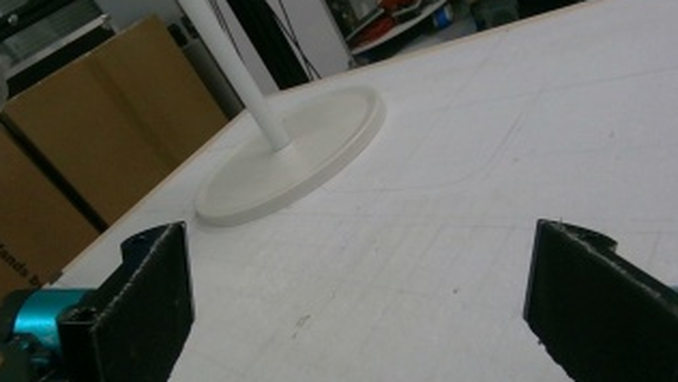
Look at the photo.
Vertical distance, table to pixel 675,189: 0.000 m
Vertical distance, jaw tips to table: 0.090 m
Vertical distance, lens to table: 0.151 m
